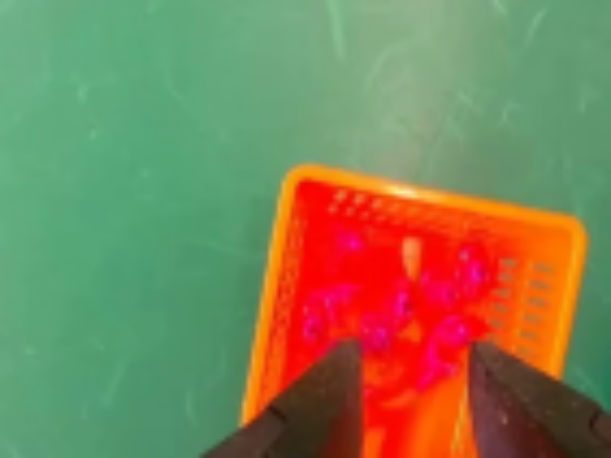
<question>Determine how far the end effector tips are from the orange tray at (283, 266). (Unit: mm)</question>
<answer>89 mm.</answer>
